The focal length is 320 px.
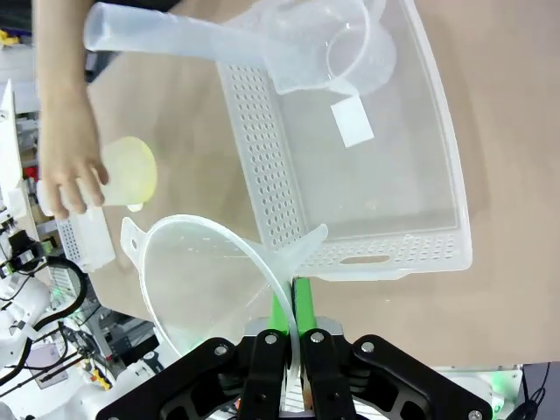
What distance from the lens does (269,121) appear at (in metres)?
0.367

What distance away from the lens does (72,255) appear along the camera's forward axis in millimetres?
768

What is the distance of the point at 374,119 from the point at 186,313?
0.270m

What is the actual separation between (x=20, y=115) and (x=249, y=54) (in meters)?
3.306

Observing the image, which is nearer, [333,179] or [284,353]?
[284,353]

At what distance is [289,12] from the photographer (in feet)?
0.950

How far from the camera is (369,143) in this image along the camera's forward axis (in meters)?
0.332

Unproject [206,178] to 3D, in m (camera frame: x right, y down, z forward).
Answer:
(-0.114, -0.055, 0.474)

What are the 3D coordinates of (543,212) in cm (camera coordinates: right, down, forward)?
(26.8, -0.3, 24.4)

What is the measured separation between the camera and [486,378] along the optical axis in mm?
423

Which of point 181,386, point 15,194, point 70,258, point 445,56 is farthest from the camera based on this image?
point 15,194

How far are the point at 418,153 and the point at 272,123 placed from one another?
17.4 cm

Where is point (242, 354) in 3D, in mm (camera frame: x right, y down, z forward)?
(-13, 47, 99)

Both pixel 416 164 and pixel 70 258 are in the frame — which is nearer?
pixel 416 164

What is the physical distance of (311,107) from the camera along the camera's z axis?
35.7 centimetres

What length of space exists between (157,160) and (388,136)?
0.395 metres

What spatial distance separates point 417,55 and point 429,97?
0.046m

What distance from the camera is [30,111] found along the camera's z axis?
2.253 meters

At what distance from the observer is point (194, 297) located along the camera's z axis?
0.171 metres

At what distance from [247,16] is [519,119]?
0.975ft

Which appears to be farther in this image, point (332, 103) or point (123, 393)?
point (123, 393)

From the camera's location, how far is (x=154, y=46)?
7.38 inches

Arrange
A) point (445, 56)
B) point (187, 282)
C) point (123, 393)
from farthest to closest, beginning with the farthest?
point (123, 393), point (445, 56), point (187, 282)
